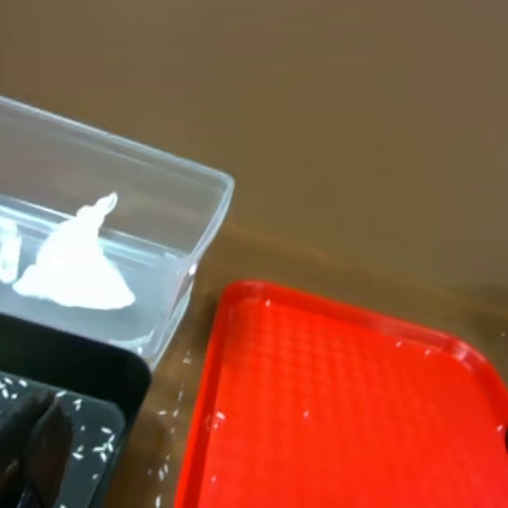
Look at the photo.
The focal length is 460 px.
The estimated depth of the tub at pixel 189,212 from the camera is 454 millimetres.
The lateral offset of the tub at pixel 189,212 from the gripper fingertips is 99 millimetres to the left.
